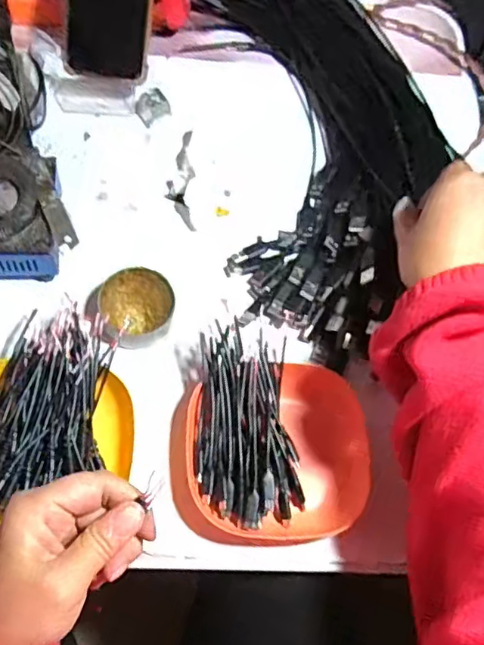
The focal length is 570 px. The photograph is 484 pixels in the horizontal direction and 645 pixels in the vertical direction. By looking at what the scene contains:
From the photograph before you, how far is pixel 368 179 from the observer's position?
56.7 cm

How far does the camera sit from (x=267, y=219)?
1.857 ft

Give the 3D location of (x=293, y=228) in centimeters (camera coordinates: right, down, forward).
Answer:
(4.3, -7.9, 56.7)

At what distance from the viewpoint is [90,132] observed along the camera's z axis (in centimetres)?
59.3

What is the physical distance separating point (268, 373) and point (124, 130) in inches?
11.57

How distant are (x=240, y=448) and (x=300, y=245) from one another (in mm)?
200

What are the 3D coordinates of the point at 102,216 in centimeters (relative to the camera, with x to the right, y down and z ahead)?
(-13.0, -9.2, 54.4)

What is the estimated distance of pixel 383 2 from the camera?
0.70 meters

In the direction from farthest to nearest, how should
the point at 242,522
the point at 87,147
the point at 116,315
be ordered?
the point at 87,147, the point at 116,315, the point at 242,522

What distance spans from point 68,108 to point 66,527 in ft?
1.46

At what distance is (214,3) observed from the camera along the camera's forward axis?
655 millimetres

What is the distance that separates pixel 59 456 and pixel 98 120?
348mm

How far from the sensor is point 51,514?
0.27 meters

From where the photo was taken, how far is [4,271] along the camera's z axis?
1.585 ft

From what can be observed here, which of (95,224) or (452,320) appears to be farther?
(95,224)

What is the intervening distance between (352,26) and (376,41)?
2.8 centimetres

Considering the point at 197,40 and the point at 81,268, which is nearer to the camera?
the point at 81,268

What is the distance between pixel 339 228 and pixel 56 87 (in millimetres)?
301

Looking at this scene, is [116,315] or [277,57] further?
[277,57]

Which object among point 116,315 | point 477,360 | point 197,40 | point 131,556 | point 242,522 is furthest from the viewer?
point 197,40

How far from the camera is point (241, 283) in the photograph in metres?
0.53

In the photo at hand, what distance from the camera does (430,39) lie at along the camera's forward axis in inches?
26.74

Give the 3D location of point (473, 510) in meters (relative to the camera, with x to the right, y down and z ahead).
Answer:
(0.126, 0.106, 0.319)
